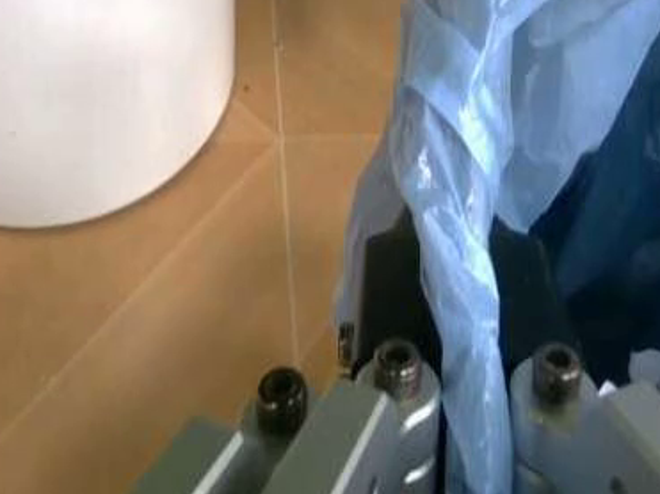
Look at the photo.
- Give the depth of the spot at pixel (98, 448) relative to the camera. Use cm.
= 45.7
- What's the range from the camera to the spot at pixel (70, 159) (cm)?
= 48.4
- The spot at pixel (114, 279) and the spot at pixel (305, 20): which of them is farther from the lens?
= spot at pixel (305, 20)
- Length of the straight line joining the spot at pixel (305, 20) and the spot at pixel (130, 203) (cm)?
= 27.3
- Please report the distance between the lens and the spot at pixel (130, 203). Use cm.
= 54.4
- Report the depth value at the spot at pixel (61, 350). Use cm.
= 48.9
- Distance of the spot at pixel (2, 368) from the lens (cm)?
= 47.9
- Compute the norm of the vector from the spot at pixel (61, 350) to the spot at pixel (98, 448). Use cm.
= 7.3
